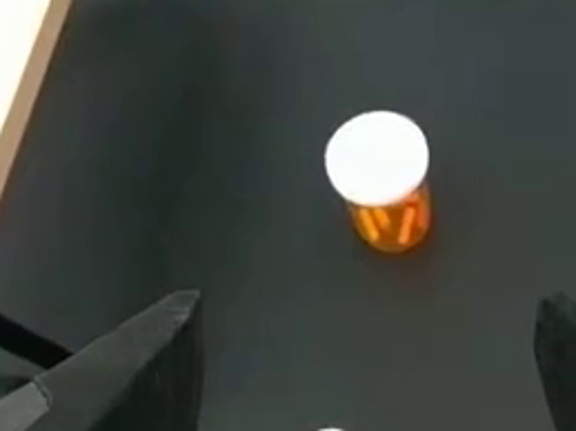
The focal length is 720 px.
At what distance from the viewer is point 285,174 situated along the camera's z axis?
1.336 feet

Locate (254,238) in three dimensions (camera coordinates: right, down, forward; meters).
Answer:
(-0.018, 0.013, 0.394)

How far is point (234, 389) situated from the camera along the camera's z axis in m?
0.360

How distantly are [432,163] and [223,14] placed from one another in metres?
0.181

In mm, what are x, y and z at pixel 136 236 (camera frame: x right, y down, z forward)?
(-86, 12, 414)

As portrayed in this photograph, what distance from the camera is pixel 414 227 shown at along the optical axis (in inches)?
13.90

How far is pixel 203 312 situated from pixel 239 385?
45 millimetres

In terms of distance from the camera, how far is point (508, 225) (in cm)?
36.1

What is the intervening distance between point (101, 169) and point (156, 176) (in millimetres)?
39

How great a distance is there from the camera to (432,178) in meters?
0.383

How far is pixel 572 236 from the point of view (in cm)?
35.0

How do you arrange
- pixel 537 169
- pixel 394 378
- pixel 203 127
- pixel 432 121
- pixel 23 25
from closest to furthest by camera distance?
1. pixel 23 25
2. pixel 394 378
3. pixel 537 169
4. pixel 432 121
5. pixel 203 127

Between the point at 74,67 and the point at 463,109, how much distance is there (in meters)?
0.261

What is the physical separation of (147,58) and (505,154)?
0.238 m

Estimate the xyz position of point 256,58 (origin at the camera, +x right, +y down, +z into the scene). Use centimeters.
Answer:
(-1.9, -9.8, 45.0)

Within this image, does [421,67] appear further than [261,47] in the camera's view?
No

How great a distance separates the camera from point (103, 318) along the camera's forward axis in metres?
0.396

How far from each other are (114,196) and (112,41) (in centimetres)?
12.2

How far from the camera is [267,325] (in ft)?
1.216

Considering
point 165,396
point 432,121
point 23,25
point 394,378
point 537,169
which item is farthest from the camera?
point 432,121

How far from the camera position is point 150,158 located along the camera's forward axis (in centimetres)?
43.6

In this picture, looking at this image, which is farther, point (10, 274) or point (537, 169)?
point (10, 274)

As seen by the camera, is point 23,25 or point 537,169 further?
point 537,169
